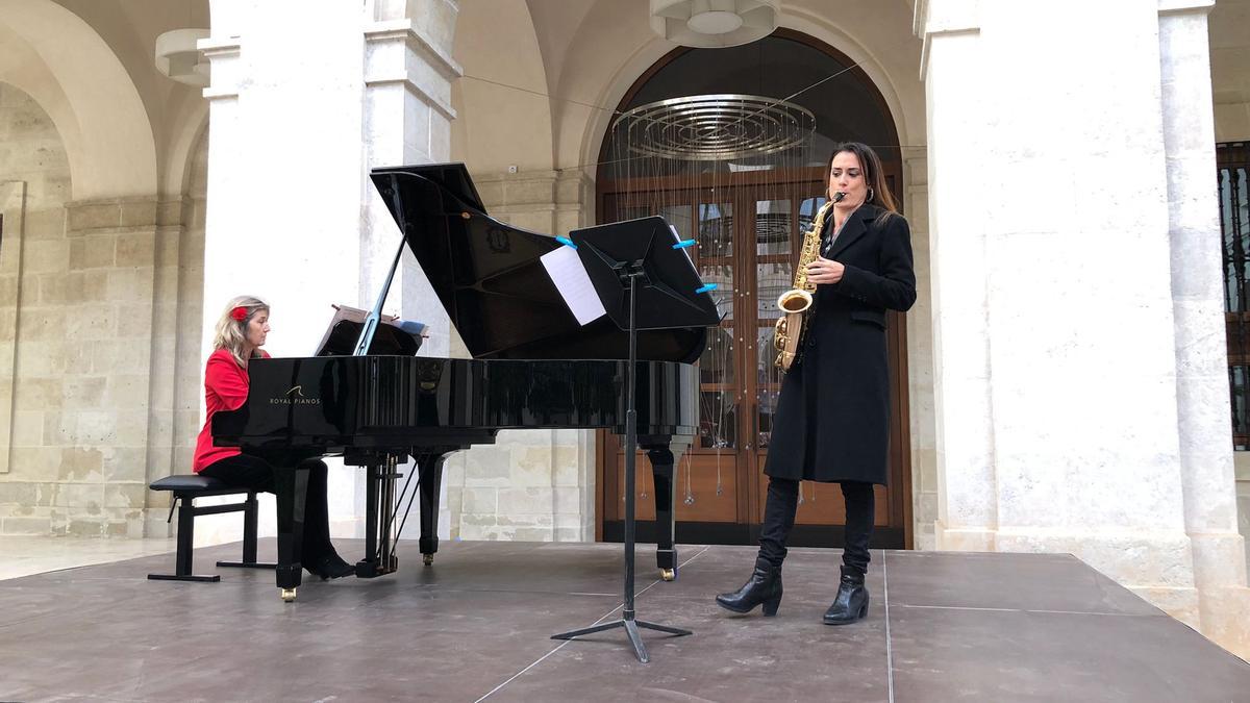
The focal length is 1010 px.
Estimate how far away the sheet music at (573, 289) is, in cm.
342.0
